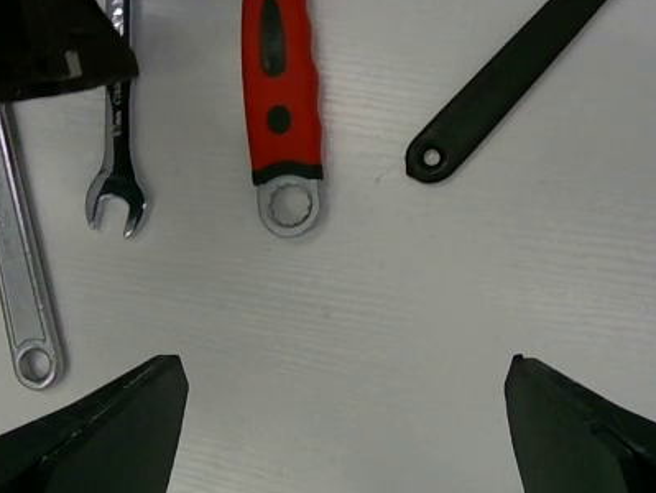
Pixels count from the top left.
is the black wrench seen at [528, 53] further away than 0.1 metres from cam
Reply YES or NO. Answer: YES.
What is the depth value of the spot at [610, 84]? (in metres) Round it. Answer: Somewhere near 0.29 metres.
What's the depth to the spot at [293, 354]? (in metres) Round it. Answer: Roughly 0.31 metres from the viewpoint.
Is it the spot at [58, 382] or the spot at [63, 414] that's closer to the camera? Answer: The spot at [63, 414] is closest.
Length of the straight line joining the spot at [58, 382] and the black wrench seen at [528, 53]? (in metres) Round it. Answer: Roughly 0.28 metres in a straight line.
